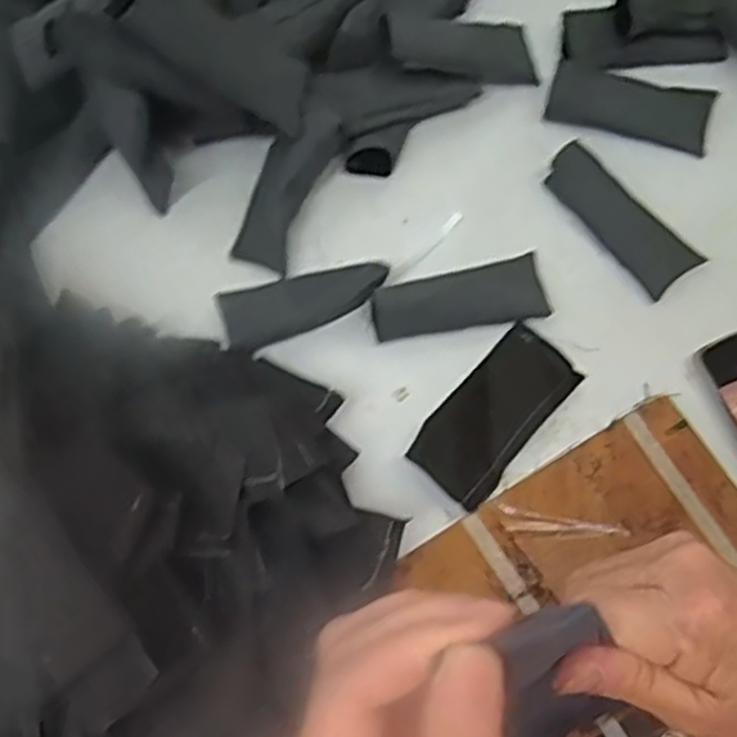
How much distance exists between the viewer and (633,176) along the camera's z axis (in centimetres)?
51.2

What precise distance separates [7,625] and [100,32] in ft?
1.004

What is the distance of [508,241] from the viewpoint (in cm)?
50.8

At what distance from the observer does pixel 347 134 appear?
527 mm

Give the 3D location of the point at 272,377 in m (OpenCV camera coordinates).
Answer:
(-0.051, 0.009, 0.459)

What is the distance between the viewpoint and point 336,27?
522 millimetres

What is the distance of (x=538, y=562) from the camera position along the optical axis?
415 millimetres

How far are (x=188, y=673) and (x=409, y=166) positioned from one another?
0.341 metres

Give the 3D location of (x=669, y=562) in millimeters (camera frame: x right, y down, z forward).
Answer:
(103, 66, 256)

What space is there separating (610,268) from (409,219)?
5.03 inches

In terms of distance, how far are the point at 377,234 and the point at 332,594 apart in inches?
9.25

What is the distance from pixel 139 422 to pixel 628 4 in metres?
0.391

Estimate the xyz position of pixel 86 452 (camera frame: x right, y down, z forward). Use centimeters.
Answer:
(-13.7, 4.5, 41.2)

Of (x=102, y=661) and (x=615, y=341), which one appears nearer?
(x=102, y=661)

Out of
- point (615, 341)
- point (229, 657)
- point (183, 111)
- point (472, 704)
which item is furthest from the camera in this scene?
point (183, 111)

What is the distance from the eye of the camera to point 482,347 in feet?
1.589

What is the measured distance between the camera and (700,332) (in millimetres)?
478

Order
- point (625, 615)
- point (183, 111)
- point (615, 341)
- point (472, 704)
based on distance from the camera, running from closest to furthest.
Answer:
1. point (472, 704)
2. point (625, 615)
3. point (615, 341)
4. point (183, 111)

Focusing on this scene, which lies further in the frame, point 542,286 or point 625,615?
point 542,286

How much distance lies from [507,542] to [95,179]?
0.347 meters

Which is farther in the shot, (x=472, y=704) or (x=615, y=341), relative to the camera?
(x=615, y=341)

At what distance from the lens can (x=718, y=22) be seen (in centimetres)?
54.6

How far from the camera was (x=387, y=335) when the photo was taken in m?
0.491
